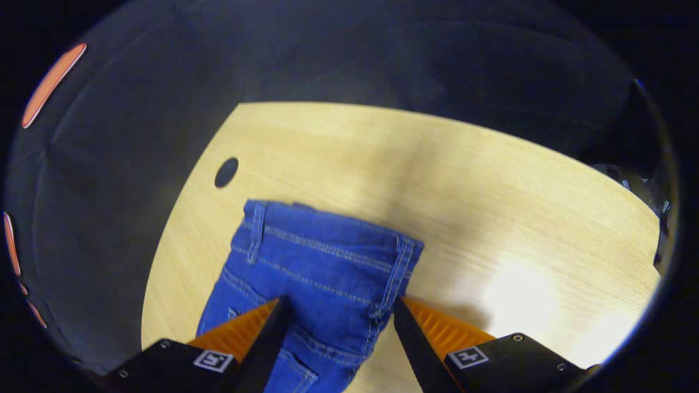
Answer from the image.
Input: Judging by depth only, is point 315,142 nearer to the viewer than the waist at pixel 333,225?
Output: Nope
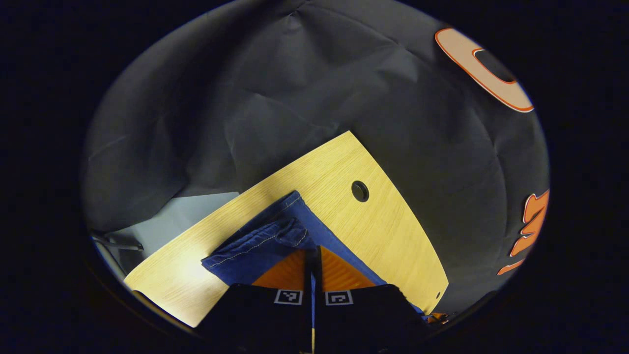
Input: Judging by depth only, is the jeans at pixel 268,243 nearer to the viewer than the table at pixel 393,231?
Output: Yep
